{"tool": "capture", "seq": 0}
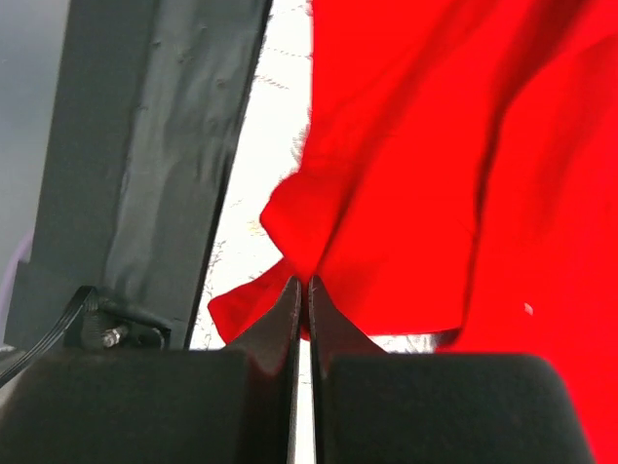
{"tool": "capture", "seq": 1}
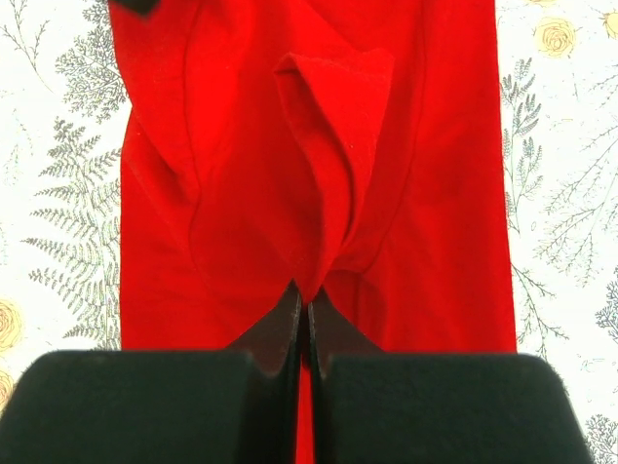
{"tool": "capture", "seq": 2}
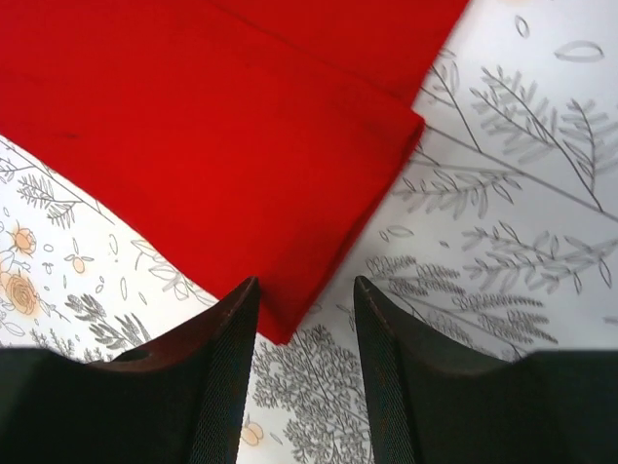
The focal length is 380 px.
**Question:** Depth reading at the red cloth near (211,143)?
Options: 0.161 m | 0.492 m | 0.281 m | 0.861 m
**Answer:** 0.161 m

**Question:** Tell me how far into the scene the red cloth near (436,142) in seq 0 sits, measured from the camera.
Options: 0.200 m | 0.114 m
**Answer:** 0.200 m

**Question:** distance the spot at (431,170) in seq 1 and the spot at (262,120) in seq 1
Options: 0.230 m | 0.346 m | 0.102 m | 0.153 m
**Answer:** 0.102 m

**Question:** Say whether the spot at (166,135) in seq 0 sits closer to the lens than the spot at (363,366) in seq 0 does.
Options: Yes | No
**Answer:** No

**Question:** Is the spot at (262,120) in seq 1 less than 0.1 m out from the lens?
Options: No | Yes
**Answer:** No

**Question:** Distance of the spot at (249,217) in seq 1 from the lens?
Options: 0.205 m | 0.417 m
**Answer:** 0.205 m

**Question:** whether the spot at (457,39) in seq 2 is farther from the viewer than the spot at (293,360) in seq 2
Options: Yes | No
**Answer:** No

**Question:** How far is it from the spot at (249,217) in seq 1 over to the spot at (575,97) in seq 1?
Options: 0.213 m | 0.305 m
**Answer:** 0.213 m

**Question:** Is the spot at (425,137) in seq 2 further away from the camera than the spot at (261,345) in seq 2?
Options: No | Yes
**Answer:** No

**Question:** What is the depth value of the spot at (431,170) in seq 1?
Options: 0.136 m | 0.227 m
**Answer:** 0.227 m

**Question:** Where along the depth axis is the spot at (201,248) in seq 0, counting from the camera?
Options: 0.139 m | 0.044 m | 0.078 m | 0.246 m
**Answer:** 0.246 m

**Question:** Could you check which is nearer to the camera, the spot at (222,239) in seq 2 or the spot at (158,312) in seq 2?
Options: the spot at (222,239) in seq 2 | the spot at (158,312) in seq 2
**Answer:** the spot at (222,239) in seq 2

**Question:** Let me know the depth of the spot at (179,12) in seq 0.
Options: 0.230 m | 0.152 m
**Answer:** 0.230 m

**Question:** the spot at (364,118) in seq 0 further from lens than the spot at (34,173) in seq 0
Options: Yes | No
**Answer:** No

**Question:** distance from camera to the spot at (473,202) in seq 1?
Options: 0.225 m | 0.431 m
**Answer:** 0.225 m

